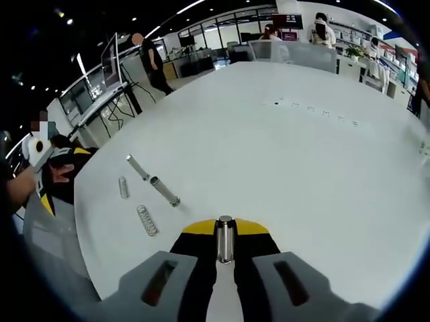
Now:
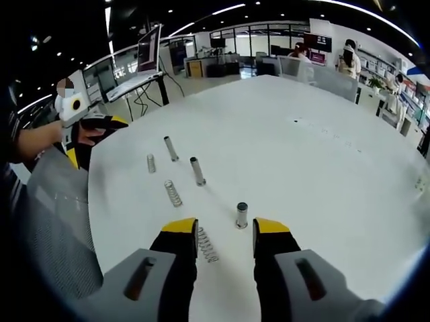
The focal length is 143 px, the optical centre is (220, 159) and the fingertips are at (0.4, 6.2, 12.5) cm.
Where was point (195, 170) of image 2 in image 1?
[161, 191]
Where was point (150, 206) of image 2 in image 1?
[128, 238]
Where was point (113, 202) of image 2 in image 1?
[98, 237]
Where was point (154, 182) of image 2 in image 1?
[128, 210]
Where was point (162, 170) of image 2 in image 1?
[135, 193]
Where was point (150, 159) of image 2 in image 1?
[122, 182]
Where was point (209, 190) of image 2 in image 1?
[185, 209]
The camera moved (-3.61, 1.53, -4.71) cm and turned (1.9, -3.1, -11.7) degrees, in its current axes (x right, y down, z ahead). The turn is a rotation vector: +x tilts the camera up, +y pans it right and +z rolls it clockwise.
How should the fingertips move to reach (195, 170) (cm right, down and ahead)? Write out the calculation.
In image 1: (161, 191)
Lens distortion: too large to triangulate
Estimated depth ≈ 21.5 cm
Right of the camera = (x - centre x) * depth / focal length = (195 - 220) * 21.5 / 143 = -3.8 cm
Down from the camera = (y - centre y) * depth / focal length = (170 - 159) * 21.5 / 143 = 1.7 cm
From the fingertips = (right, down, depth) - fingertips = (-3.8, 1.7, 21.5) - (0.4, 6.2, 12.5) = (-4.2, -4.5, 9.0) cm
Between the fingers? no
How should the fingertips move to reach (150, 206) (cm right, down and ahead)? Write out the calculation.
In image 1: (128, 238)
Lens distortion: too large to triangulate
Estimated depth ≈ 21.5 cm
Right of the camera ≈ -12.1 cm
Down from the camera ≈ 8.2 cm
From the fingertips = (right, down, depth) - fingertips = (-12.1, 8.2, 21.5) - (0.4, 6.2, 12.5) = (-12.5, 2.0, 9.0) cm
Between the fingers? no
